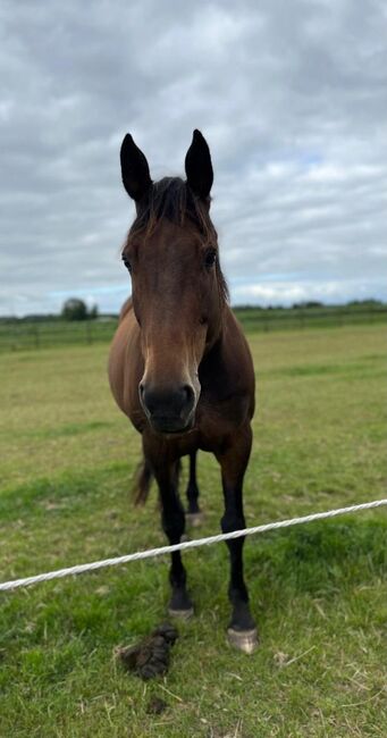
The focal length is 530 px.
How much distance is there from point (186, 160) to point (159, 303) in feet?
2.47

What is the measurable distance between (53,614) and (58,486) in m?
2.60

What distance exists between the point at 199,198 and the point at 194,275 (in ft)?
1.51

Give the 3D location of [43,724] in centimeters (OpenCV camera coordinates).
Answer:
(-69, 163, 244)

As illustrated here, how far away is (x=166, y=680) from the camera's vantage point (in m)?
2.67

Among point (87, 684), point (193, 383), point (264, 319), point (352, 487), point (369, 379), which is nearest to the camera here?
point (193, 383)

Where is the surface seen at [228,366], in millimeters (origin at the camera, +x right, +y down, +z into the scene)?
(204, -16, 3082)

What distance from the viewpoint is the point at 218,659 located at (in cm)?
285

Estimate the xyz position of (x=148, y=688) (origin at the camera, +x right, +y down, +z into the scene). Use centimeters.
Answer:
(-22, 157, 262)

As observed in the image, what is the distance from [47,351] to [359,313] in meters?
28.2

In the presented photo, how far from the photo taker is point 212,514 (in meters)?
4.97

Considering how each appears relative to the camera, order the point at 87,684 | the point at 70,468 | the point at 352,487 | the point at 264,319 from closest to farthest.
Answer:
the point at 87,684 < the point at 352,487 < the point at 70,468 < the point at 264,319

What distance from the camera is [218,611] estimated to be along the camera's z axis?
3.29 m

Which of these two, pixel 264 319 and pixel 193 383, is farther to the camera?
pixel 264 319

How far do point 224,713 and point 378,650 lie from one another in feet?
2.99

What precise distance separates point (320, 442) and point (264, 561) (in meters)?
3.85

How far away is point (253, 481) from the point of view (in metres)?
5.78

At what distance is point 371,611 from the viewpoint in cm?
310

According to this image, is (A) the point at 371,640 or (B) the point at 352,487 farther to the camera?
(B) the point at 352,487

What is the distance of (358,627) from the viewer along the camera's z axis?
3004mm

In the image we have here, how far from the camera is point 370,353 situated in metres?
20.0

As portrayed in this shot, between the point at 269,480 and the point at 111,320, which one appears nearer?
the point at 269,480

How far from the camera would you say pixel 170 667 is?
9.13ft
